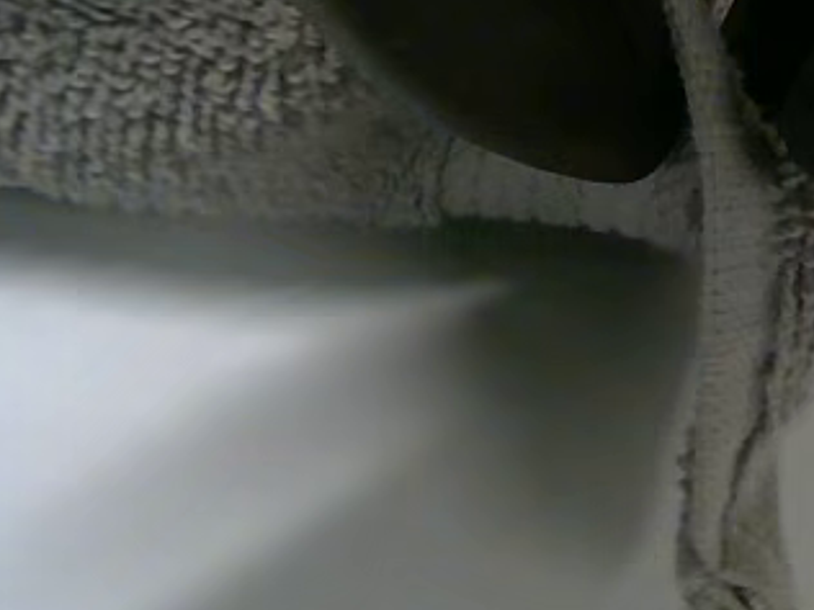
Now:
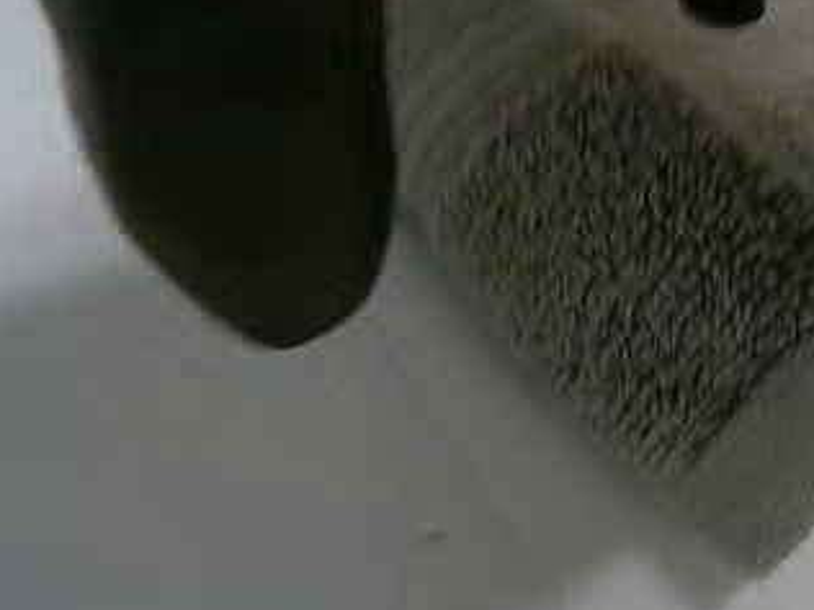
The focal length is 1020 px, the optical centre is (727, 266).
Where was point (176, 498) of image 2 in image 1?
[461, 563]
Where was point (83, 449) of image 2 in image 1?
[373, 531]
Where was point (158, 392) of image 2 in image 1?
[421, 474]
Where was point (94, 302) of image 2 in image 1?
[347, 406]
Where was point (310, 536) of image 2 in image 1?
[584, 580]
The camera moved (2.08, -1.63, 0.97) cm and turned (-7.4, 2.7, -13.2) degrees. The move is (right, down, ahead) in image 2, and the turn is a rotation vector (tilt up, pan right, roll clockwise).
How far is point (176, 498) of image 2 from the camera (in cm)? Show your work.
Match in image 1: (461, 563)
Lens distortion: small
Corrected for the turn = (461, 563) rotated by (7.4, -2.7, 13.2) degrees = (371, 356)
Parallax in x = 371 − 176 = 195 px
Pixels from centre = 371 − 727 = -356 px
Depth = (focal length × move right − pixels from centre × move ahead) ÷ parallax = (1020 × 2.08 − (-356) × 0.97) ÷ 195 = (2121.6 − (-345.32)) ÷ 195 = 2466.92 ÷ 195 = 12.7 cm
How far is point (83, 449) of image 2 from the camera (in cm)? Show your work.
Match in image 1: (373, 531)
Lens distortion: too large to triangulate
Estimated depth ≈ 12.0 cm
